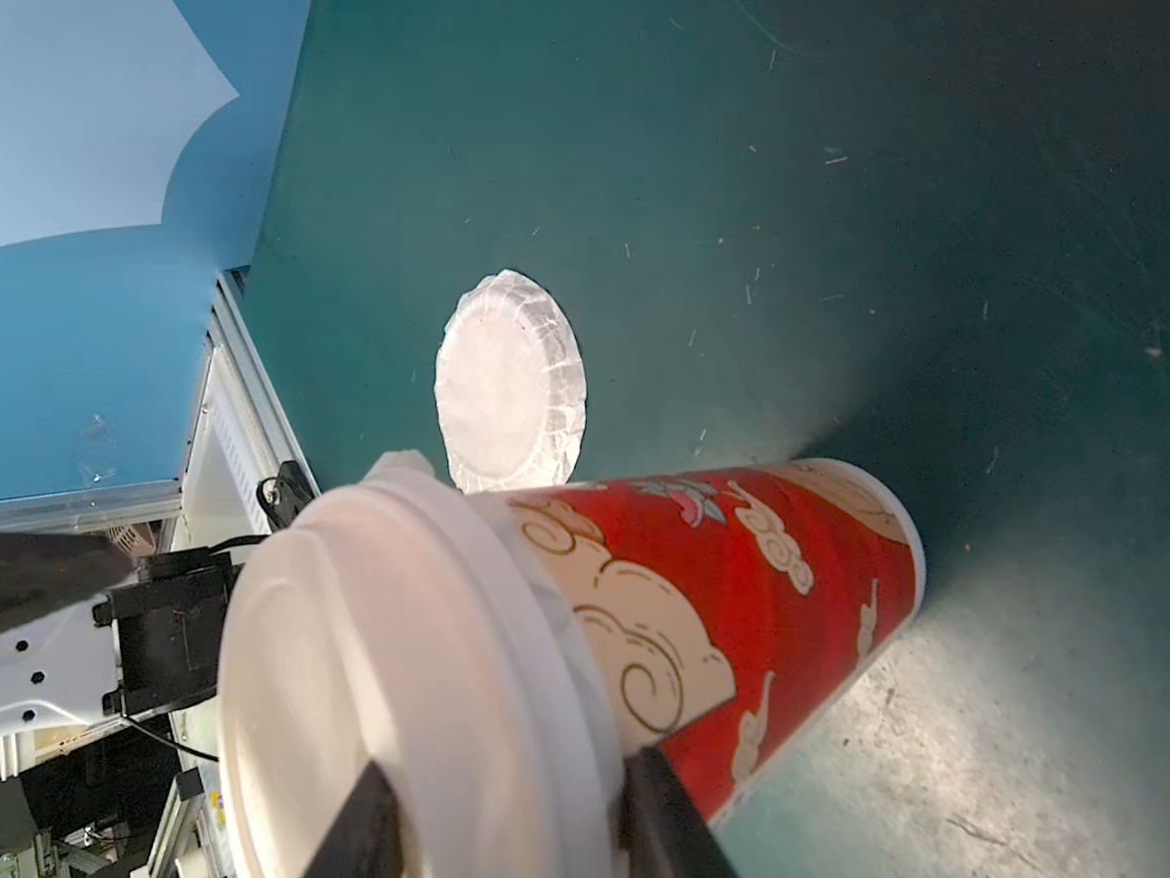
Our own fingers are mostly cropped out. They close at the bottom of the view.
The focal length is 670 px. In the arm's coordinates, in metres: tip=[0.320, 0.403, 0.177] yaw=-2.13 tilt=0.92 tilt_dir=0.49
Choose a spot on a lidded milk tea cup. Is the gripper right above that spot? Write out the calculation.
Lidded milk tea cup: pixel (765, 601)
Spot straight below the gripper: (885, 599)
Gap right in the image ≈ 0.008 m (measured parallel to the ground, though from here the point appears left of the landing spot)
Gap up in the image ≈ 0.018 m
Image right, in the arm's axes = (cos(yaw), sin(yaw)) = (cos(-2.13), sin(-2.13)) = (-0.531, -0.848)
Image up, in the arm's axes = (-sin(yaw), cos(yaw)) = (0.848, -0.531)
Move = gap right × image right + gap up × image up = 0.008 × (-0.531, -0.848) + 0.018 × (0.848, -0.531) = (0.011, -0.016) m
Goal = tip + move = (0.320, 0.403) + (0.011, -0.016) = (0.331, 0.387) m
Distance to move = √(0.011² + (-0.016)²) = 0.019 m
Lined up (within 0.02 m)? 0.019 < 0.02, so yes
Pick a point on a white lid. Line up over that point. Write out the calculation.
White lid: pixel (348, 667)
Spot straight below the gripper: (885, 599)
Gap right in the image ≈ -0.007 m
Gap up in the image ≈ 0.021 m (measured parallel to the ground, though from here the point appears below the landing spot)
Image right, in the arm's axes = (cos(yaw), sin(yaw)) = (cos(-2.13), sin(-2.13)) = (-0.531, -0.848)
Image up, in the arm's axes = (-sin(yaw), cos(yaw)) = (0.848, -0.531)
Move = gap right × image right + gap up × image up = -0.007 × (-0.531, -0.848) + 0.021 × (0.848, -0.531) = (0.022, -0.005) m
Goal = tip + move = (0.320, 0.403) + (0.022, -0.005) = (0.342, 0.398) m
Distance to move = √(0.022² + (-0.005)²) = 0.023 m
Lined up before moving (within 0.02 m)? 0.023 ≥ 0.02, so no
